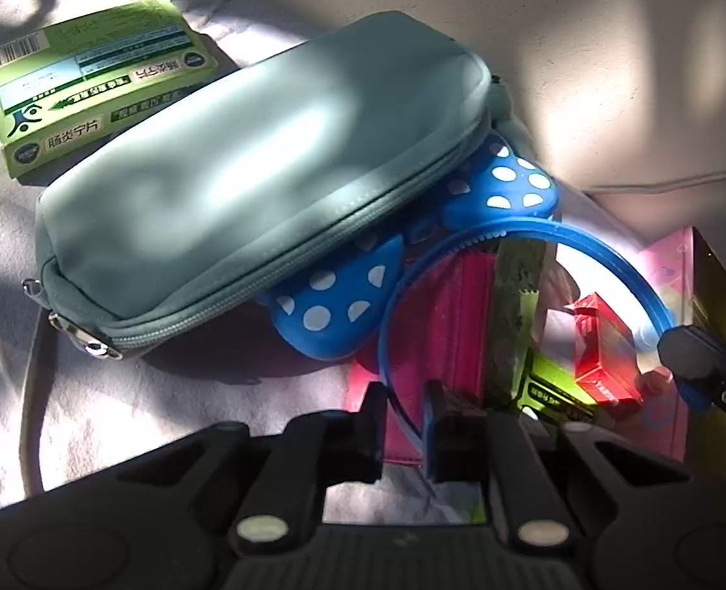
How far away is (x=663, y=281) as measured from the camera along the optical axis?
37.0 cm

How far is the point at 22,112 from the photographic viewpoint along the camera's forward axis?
0.153 m

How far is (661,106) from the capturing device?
30.9cm

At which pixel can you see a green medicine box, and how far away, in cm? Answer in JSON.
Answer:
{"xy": [97, 70], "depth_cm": 17.5}

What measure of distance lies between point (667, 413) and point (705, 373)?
0.142 metres

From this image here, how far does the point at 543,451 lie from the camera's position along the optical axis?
85 millimetres

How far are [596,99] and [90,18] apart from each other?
358 millimetres

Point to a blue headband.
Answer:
(520, 225)

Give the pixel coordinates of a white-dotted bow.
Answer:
[505,188]

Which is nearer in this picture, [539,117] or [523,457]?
[523,457]

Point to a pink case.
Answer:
(461, 318)

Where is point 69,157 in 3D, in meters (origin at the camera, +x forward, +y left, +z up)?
(0.179, 0.134, 0.060)

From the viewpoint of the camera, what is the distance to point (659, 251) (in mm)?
412

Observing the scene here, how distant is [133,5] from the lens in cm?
19.7

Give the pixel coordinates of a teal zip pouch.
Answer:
[263, 172]

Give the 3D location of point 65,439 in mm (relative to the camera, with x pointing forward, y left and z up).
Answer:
(153, 117, -57)

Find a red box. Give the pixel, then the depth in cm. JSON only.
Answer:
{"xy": [604, 357], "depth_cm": 29.6}

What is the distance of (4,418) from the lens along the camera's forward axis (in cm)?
14.2

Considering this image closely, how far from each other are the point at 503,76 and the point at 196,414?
0.317 meters

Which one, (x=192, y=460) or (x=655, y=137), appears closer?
(x=192, y=460)

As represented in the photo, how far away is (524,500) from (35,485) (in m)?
0.174

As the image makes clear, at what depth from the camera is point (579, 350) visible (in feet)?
1.024

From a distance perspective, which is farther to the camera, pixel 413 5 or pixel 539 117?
pixel 539 117
